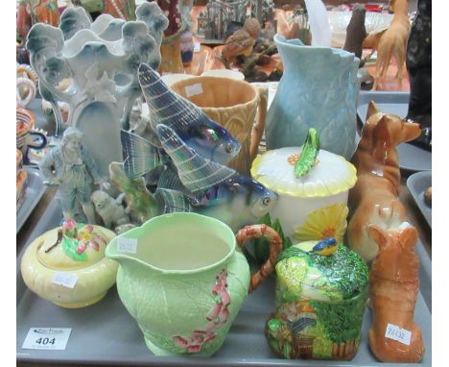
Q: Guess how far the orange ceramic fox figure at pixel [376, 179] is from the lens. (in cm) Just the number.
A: 94.7
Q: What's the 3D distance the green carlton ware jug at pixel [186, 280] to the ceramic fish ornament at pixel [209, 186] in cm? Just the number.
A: 13.2
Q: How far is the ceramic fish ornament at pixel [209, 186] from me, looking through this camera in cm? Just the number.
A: 83.9
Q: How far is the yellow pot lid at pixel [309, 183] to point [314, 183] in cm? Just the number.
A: 0.5
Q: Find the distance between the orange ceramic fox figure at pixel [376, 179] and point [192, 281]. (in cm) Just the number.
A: 31.1
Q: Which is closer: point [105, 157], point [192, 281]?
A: point [192, 281]
